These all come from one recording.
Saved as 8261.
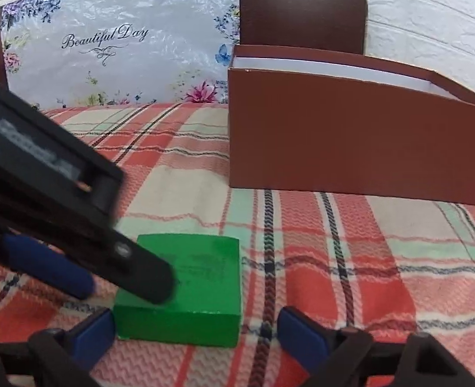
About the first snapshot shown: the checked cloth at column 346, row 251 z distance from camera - 20.6 centimeters
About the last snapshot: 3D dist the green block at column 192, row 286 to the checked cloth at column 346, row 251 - 12.1 centimeters
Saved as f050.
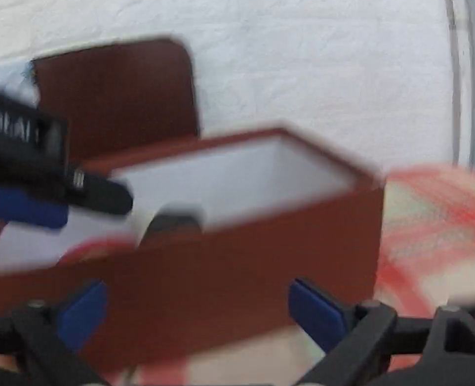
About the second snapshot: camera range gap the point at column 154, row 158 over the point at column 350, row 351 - 28.6 centimeters
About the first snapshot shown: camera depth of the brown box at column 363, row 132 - 24.7 centimeters
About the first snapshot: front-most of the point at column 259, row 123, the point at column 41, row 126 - The point at column 41, row 126
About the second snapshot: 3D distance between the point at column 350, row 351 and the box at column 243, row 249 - 14.3 centimeters
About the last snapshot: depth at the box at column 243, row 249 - 21.2 centimeters
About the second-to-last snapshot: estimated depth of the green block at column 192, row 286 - 12.7 centimeters
